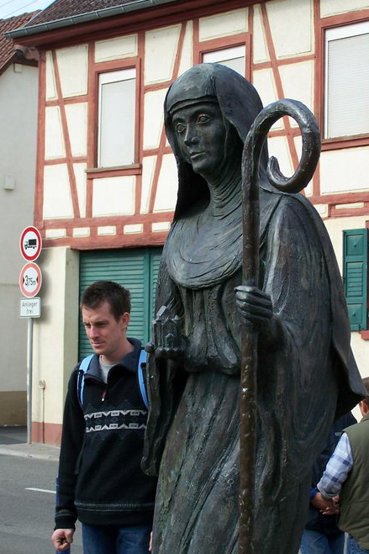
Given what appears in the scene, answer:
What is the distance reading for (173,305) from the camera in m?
3.98

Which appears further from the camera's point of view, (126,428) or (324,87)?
(324,87)

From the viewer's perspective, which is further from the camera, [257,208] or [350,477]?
[350,477]

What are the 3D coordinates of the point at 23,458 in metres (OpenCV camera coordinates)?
(-2.50, 2.81, 18.34)

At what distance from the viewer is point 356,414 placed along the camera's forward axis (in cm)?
1622

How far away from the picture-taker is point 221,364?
373cm

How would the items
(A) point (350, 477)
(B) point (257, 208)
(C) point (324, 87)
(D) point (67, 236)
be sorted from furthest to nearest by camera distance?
(D) point (67, 236), (C) point (324, 87), (A) point (350, 477), (B) point (257, 208)

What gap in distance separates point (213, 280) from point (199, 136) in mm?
480

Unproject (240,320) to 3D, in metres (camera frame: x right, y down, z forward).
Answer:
(0.16, 0.12, 3.33)

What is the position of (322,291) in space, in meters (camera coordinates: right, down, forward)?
(0.44, 0.05, 3.75)

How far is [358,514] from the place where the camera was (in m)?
6.21

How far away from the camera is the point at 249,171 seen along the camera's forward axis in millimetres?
3285

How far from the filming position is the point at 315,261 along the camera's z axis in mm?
3742

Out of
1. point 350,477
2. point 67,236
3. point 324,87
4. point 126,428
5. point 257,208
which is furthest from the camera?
point 67,236

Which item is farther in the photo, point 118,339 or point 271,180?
point 118,339

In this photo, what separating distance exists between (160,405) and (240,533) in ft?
2.53

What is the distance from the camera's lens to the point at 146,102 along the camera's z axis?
19.7 meters

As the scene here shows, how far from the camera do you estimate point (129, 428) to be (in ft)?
15.9

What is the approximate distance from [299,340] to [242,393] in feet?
1.51

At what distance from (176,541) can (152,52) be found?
16.6m

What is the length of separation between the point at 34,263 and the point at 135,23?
14.3 ft

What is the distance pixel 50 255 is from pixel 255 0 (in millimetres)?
6041

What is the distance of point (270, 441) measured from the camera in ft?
11.6
